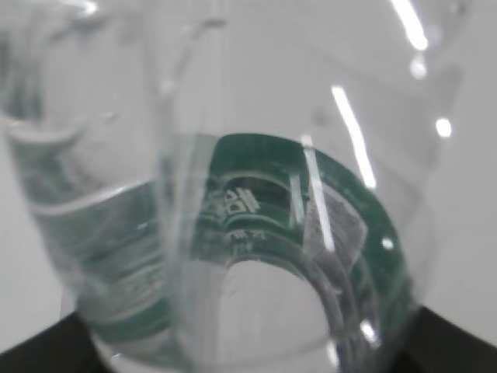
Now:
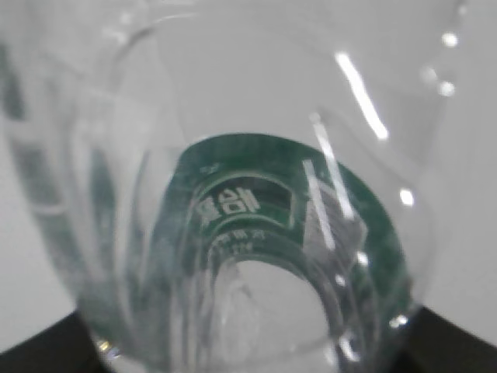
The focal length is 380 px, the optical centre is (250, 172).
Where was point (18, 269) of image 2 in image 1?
out of view
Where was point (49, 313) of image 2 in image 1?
[12, 282]
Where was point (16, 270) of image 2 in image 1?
out of view
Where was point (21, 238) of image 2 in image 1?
[0, 200]
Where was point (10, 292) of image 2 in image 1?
out of view
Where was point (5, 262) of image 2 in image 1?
out of view
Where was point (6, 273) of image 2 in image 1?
out of view
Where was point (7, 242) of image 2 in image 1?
out of view
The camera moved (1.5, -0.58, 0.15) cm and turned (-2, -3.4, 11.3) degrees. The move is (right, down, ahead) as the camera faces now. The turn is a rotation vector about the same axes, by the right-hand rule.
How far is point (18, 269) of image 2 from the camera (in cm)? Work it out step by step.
In image 1: out of view, so can't triangulate
Estimated depth ≈ 29.1 cm
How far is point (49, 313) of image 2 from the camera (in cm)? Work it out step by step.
In image 1: (12, 282)
Lens distortion: small
Corrected for the turn = (12, 282) rotated by (2, 3.4, -11.3) degrees = (68, 305)
Disparity in x = 68 − 49 = 19 px
Pixels from centre = 68 − 250 = -182 px
Depth = (focal length × move right − pixels from centre × move ahead) ÷ disparity = (380 × 1.5 − (-182) × 0.15) ÷ 19 = (570 − (-27.3)) ÷ 19 = 597.3 ÷ 19 = 31.4 cm
